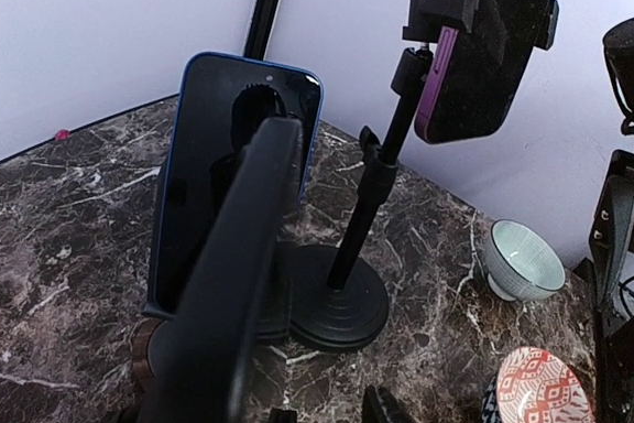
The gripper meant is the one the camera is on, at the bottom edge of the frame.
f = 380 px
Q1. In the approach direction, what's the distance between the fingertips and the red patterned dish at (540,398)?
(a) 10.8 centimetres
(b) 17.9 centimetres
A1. (a)

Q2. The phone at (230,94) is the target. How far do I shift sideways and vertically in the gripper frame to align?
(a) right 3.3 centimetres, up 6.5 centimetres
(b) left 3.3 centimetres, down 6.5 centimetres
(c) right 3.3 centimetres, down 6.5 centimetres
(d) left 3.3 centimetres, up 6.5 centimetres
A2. (d)

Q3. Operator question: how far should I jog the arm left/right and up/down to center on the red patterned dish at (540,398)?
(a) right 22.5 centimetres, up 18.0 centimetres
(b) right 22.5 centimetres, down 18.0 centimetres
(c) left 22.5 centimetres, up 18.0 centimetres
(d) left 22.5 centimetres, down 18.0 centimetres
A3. (b)

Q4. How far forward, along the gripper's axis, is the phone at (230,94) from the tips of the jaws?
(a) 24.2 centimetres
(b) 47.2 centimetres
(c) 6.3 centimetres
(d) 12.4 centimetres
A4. (d)

